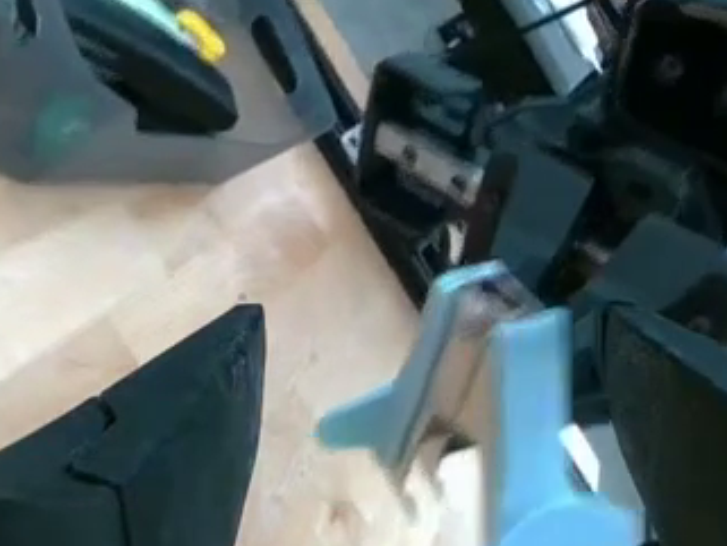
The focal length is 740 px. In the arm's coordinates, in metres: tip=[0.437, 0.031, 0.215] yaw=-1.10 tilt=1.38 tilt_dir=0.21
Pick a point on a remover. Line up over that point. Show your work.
Remover: pixel (503, 397)
Where the gripper would land: left of the picture
Gap right in the picture ≈ 0.014 m
Gap up in the picture ≈ -0.005 m
Picture right, in the arm's axes = (cos(yaw), sin(yaw)) = (cos(-1.10), sin(-1.10)) = (0.454, -0.891)
Picture up, in the arm's axes = (-sin(yaw), cos(yaw)) = (0.891, 0.454)
Move = gap right × picture right + gap up × picture up = 0.014 × (0.454, -0.891) + (-0.005) × (0.891, 0.454) = (0.002, -0.015) m
Goal = tip + move = (0.437, 0.031) + (0.002, -0.015) = (0.439, 0.016) m
Distance to move = √(0.002² + (-0.015)²) = 0.015 m
Lined up before moving (within 0.02 m)? 0.015 < 0.02, so yes
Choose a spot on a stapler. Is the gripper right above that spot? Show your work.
Stapler: pixel (118, 12)
Where the gripper would land: left of the picture
Gap right in the picture ≈ -0.024 m (as if seen from straight overhead; perspective puts the point's pixel right of the landing spot)
Gap up in the picture ≈ 0.264 m
Picture right, in the arm's axes = (cos(yaw), sin(yaw)) = (cos(-1.10), sin(-1.10)) = (0.454, -0.891)
Picture up, in the arm's axes = (-sin(yaw), cos(yaw)) = (0.891, 0.454)
Move = gap right × picture right + gap up × picture up = -0.024 × (0.454, -0.891) + 0.264 × (0.891, 0.454) = (0.224, 0.141) m
Goal = tip + move = (0.437, 0.031) + (0.224, 0.141) = (0.661, 0.172) m
Distance to move = √(0.224² + 0.141²) = 0.265 m
Lined up (within 0.02 m)? 0.265 ≥ 0.02, so no
